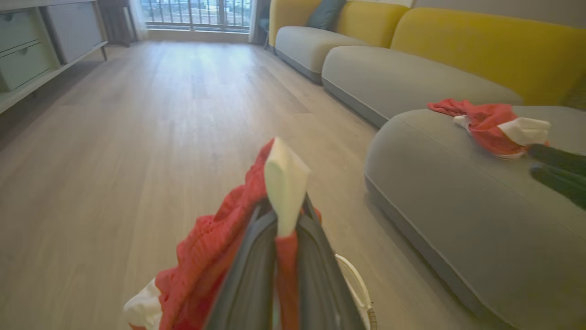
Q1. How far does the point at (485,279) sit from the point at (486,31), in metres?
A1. Around 1.52 metres.

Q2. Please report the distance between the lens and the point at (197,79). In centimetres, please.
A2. Around 185 centimetres.

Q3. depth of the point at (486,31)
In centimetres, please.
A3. Around 127 centimetres.

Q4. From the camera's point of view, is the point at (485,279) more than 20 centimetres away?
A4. Yes.

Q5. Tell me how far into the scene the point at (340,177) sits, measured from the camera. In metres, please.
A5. Around 0.96 metres.

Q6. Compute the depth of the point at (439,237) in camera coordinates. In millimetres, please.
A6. Around 543 millimetres.

